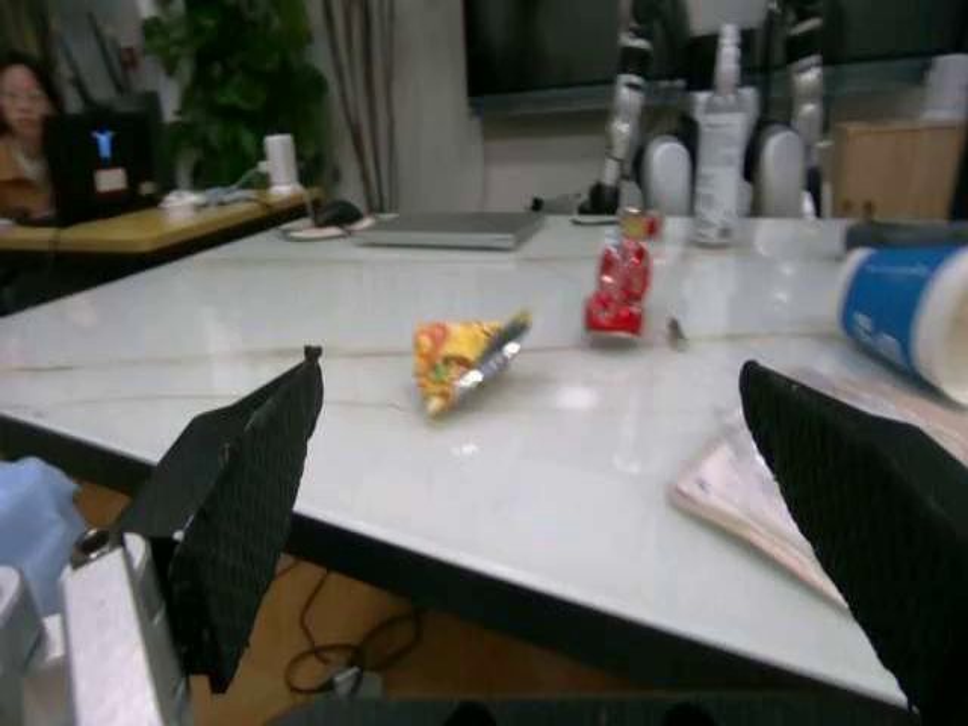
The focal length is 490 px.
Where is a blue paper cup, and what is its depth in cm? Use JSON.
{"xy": [902, 306], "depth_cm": 35.3}
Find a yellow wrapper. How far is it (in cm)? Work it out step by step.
Pixel: (448, 348)
Edges: (415, 336), (467, 369)
Size in pixels = sqrt((467 - 415)^2 + (369 - 336)^2) = 62 px
True size ≈ 4.9 cm
Distance = focal length * true size / size in pixels = 490 * 4.9 / 62 = 38.7 cm
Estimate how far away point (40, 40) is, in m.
2.895
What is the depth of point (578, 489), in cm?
30.3
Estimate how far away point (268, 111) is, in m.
2.571
